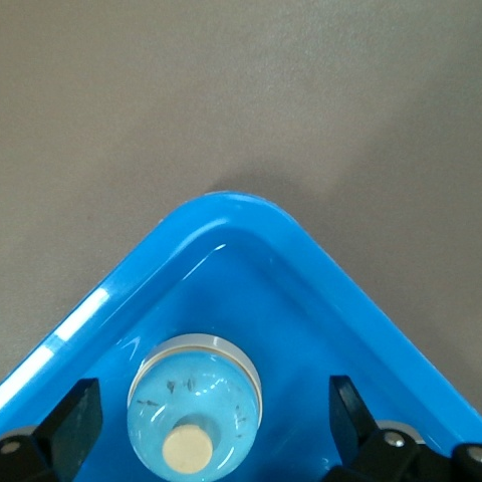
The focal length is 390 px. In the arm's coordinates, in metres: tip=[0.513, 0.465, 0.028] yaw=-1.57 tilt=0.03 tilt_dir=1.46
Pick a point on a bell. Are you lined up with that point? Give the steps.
Bell: at (194, 406)
Where the gripper would land: (214, 384)
Offset right in the picture ≈ -0.008 m
Offset up in the picture ≈ -0.006 m
Picture right, in the arm's axes = (cos(yaw), sin(yaw)) = (cos(-1.57), sin(-1.57)) = (0.001, -1.000)
Picture up, in the arm's axes = (-sin(yaw), cos(yaw)) = (1.000, 0.001)
Move = offset right × picture right + offset up × picture up = -0.008 × (0.001, -1.000) + (-0.006) × (1.000, 0.001) = (-0.006, 0.008) m
Goal = tip + move = (0.513, 0.465) + (-0.006, 0.008) = (0.507, 0.473) m
Distance to move = √((-0.006)² + 0.008²) = 0.010 m
Lined up (within 0.02 m)? 0.010 < 0.02, so yes
